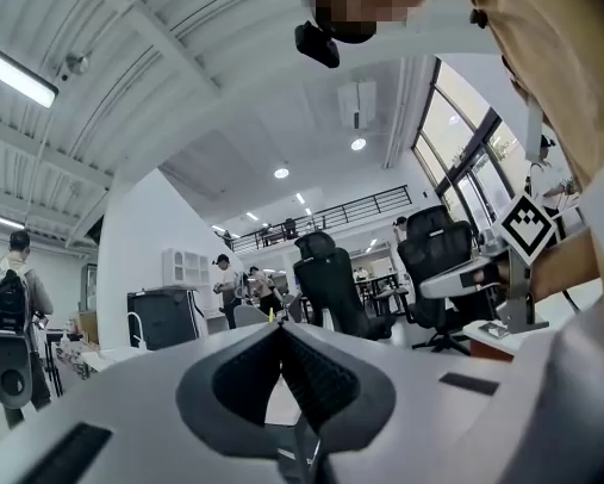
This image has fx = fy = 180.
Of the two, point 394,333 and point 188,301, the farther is point 394,333.
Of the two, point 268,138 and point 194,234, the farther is point 268,138.
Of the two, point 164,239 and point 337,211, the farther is point 337,211.
